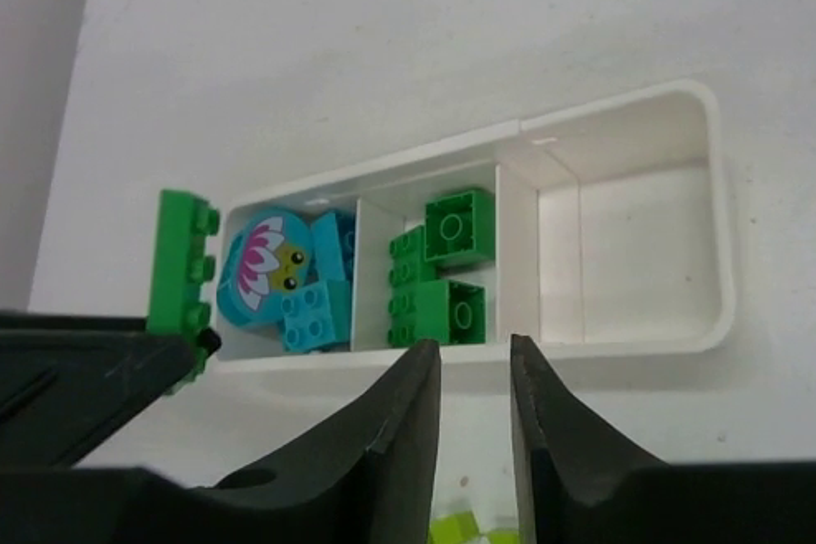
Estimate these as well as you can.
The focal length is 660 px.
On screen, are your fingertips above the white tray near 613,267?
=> No
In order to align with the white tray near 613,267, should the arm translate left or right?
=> Right
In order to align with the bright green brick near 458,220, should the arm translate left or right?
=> Left
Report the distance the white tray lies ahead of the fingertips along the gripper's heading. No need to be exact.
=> 11cm
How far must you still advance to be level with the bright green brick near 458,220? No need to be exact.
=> 15cm
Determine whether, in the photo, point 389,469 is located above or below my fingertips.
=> Below
